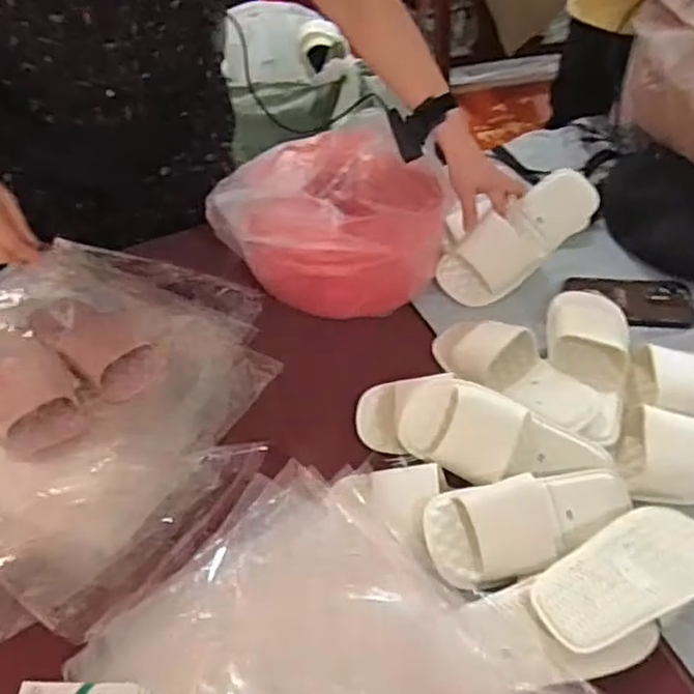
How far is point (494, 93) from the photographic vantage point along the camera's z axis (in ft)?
5.211

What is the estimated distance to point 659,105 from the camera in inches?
38.48

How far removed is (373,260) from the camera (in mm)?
839

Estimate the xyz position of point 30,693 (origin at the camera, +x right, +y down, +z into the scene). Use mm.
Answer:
(-277, 303, 595)

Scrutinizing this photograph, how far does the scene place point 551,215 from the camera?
904 mm

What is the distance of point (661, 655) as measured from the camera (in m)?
0.622

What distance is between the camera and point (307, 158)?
933mm

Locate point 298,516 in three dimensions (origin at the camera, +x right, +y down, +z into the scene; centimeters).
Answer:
(-4.8, 16.9, 67.8)

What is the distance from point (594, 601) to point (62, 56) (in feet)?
2.687

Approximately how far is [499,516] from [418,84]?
20.89 inches

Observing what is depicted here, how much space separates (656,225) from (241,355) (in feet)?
1.982

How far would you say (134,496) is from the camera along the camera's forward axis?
0.712 m

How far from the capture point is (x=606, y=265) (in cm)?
94.6

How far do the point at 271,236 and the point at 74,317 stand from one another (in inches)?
10.74

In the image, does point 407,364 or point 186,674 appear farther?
point 407,364

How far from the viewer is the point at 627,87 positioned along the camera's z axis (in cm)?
101.9

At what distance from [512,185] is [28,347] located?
66.8cm

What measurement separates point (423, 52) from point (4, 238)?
0.546 meters

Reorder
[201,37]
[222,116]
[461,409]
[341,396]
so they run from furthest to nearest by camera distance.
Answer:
[222,116] → [201,37] → [341,396] → [461,409]

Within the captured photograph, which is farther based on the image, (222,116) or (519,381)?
(222,116)

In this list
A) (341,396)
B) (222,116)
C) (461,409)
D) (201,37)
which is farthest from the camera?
(222,116)

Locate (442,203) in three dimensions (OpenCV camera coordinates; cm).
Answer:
(12.7, -19.0, 90.0)

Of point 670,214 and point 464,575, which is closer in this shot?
point 464,575
